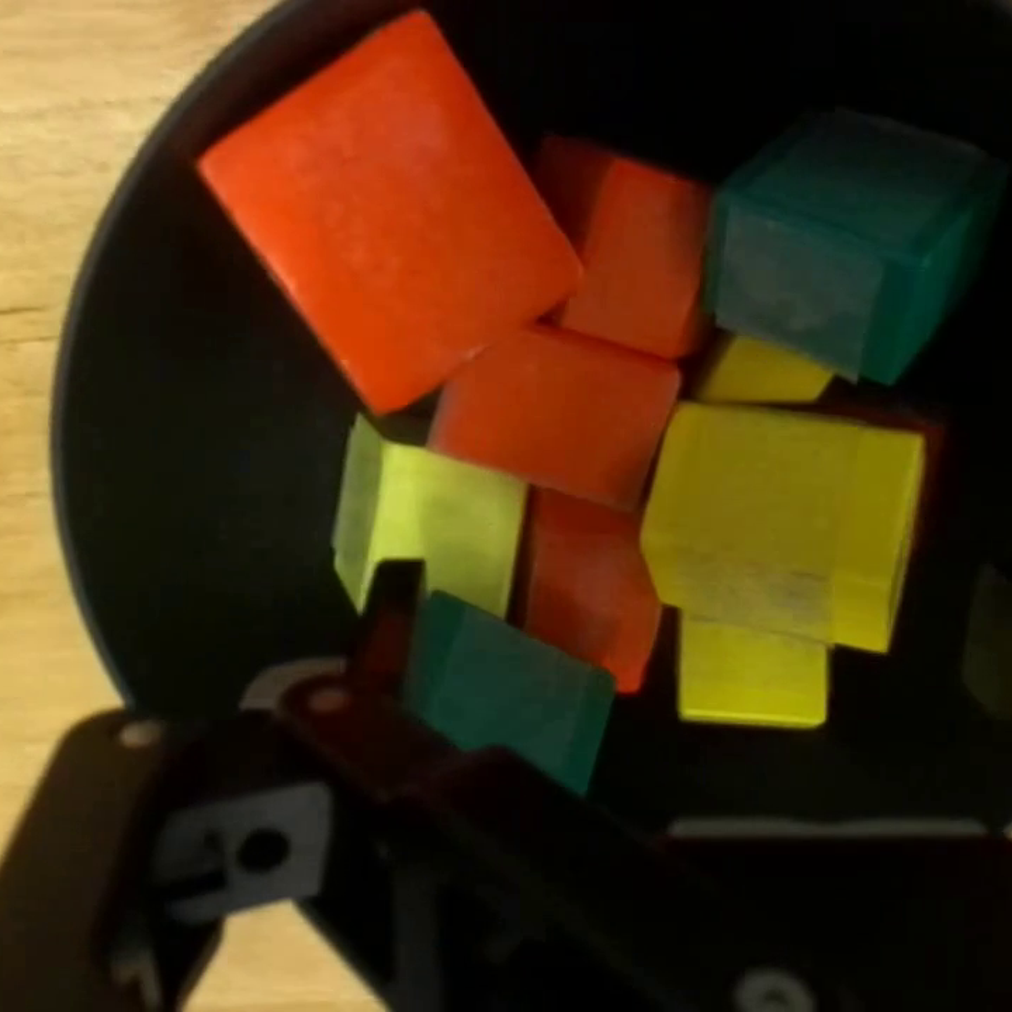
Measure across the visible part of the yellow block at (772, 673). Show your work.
Physical size ≈ 2.7 cm
Edges: (679, 667), (828, 678)
Size in the image = √((828 - 679)² + (678 - 667)²) = 149 px
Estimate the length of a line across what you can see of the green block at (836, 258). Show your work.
Physical size ≈ 4.0 cm
Edges: (803, 353), (885, 122)
Size in the image = √((885 - 803)² + (353 - 122)²) = 245 px
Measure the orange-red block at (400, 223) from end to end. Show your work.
Physical size ≈ 4.6 cm
Edges: (306, 81), (483, 347)
Size in the image = √((483 - 306)² + (347 - 81)²) = 320 px
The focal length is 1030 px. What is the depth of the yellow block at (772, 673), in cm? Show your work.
Distance = focal length · physical size / size in the image = 1030 · 2.7 / 149 = 18.7 cm
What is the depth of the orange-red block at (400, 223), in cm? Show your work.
Distance = focal length · physical size / size in the image = 1030 · 4.6 / 320 = 14.8 cm
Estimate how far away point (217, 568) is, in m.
0.19
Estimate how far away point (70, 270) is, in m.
0.21
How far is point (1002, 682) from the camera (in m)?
0.15
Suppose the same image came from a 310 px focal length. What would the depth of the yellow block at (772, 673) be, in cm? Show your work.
Distance = focal length · physical size / size in the image = 310 · 2.7 / 149 = 5.6 cm
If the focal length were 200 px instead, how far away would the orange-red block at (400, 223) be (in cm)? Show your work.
Distance = focal length · physical size / size in the image = 200 · 4.6 / 320 = 2.9 cm
